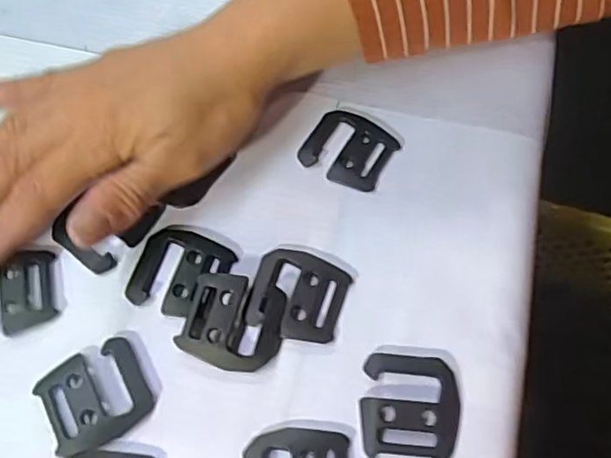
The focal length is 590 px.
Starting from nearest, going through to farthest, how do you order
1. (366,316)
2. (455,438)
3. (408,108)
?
(455,438)
(366,316)
(408,108)

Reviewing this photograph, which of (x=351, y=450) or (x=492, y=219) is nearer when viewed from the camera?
(x=351, y=450)

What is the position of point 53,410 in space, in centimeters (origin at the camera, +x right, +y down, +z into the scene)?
(-9.6, 7.0, 22.9)

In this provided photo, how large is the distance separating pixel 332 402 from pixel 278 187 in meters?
0.098

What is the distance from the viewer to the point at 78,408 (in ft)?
0.748

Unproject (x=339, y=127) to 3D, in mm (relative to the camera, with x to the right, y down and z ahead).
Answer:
(16, -48, 280)

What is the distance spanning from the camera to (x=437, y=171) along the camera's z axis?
272 mm

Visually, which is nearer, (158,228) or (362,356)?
(362,356)

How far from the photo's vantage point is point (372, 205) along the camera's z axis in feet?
0.869

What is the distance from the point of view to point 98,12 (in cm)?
31.9

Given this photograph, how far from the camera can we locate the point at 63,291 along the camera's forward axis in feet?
0.827

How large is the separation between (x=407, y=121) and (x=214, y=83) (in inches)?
3.76

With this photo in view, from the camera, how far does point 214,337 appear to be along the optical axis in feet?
0.776

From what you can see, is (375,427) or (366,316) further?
(366,316)

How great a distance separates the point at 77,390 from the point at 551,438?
0.998 feet

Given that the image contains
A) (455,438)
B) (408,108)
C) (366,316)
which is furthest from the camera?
(408,108)

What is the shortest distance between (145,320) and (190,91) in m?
0.095

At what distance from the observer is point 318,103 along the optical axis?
0.949ft

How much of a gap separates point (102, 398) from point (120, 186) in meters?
0.083

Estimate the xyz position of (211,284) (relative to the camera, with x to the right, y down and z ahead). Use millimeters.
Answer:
(-38, 23, 243)

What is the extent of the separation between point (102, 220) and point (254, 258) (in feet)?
0.208

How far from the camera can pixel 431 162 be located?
0.274m

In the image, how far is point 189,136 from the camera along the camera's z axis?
0.240 metres
